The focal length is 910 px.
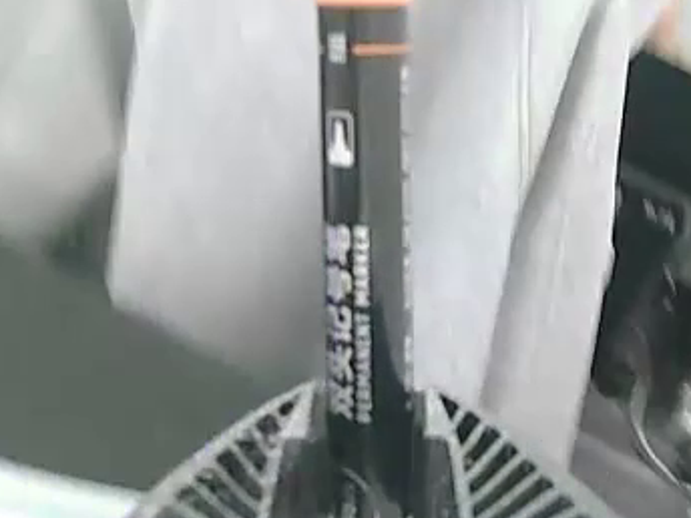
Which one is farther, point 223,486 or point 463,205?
point 463,205

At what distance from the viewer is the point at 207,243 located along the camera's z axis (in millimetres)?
617

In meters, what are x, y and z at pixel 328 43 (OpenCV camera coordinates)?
(-0.002, -0.027, 0.117)

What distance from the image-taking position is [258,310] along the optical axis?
2.048 ft

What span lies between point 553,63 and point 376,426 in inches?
16.69

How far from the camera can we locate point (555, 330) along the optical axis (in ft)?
1.944

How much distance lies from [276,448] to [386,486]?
2.1cm

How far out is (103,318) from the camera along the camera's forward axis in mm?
504

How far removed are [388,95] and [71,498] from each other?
1.114 ft

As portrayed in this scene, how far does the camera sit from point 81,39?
61.6 cm

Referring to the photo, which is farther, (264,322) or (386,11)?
(264,322)

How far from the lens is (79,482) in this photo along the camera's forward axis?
0.418 m

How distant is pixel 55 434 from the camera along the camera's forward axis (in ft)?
1.432

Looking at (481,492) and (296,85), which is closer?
(481,492)

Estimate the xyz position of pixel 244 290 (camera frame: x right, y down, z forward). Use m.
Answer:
(-0.068, 0.021, 0.621)

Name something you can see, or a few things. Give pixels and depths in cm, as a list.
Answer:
- stiff marker (360,99): 11.7 cm

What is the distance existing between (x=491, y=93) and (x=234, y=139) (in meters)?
0.164

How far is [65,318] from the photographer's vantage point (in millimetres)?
498
